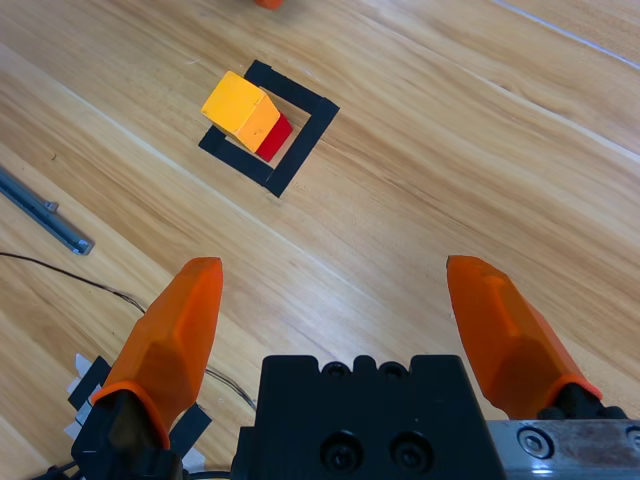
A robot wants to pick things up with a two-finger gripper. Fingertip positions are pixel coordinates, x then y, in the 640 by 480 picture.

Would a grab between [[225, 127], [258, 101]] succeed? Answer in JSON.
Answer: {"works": false, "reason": "too_narrow"}

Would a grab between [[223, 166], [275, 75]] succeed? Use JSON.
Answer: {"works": true}

